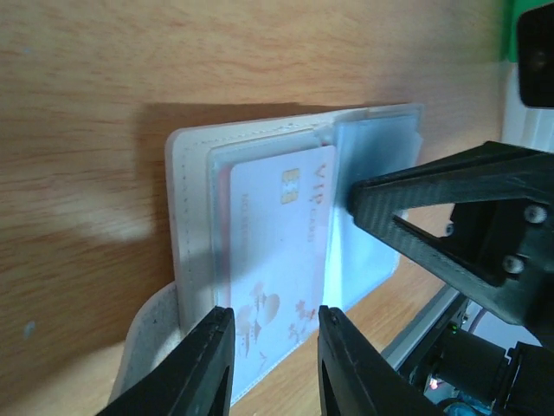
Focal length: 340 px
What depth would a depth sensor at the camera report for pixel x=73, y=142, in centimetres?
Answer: 7.1 centimeters
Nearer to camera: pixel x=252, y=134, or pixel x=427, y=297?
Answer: pixel x=252, y=134
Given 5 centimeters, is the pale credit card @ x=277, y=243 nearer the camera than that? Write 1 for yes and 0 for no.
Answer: 0
